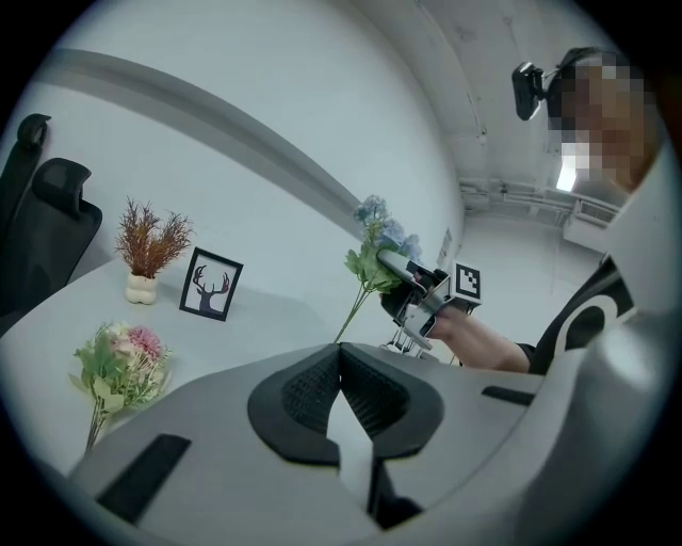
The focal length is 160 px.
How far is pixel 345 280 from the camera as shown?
48.10 inches

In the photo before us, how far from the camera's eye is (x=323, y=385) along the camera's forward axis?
8.3cm

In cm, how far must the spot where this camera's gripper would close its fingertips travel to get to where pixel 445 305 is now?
19.8

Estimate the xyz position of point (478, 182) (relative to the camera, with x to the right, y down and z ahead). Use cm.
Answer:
(204.3, -125.1, 172.1)

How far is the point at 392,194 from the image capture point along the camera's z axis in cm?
106.7

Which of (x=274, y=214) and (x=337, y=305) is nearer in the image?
(x=274, y=214)

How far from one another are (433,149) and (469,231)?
6.024 feet

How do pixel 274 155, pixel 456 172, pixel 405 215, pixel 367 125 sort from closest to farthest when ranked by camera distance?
pixel 274 155
pixel 367 125
pixel 405 215
pixel 456 172

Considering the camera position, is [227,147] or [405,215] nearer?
[227,147]

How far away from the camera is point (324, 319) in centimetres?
119.3

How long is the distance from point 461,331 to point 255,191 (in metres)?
0.91

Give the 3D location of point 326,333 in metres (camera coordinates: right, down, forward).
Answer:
(-0.055, 0.305, 0.731)

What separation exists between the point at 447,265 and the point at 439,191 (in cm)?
122.7

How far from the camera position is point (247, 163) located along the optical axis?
62.8 centimetres

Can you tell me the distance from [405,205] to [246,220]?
113.4 centimetres

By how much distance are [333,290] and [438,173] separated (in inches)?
66.44

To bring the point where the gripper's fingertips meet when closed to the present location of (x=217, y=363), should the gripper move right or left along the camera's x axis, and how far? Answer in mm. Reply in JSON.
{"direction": "left", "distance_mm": 280}

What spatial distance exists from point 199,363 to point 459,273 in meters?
0.53

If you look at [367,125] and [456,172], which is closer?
[367,125]

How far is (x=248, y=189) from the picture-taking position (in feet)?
2.20

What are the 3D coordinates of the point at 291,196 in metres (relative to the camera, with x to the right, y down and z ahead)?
(-0.251, -0.390, 0.808)

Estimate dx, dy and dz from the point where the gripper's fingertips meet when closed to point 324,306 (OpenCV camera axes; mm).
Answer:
(-108, 223, 1049)

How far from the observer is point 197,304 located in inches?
15.31

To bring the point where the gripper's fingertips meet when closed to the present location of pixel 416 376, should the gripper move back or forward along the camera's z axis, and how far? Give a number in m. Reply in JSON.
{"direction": "back", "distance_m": 0.048}

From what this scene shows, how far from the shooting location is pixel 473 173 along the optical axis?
1.64m

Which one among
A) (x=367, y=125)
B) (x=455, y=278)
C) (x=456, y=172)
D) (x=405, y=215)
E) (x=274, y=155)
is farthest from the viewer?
(x=456, y=172)

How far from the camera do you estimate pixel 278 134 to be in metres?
0.55
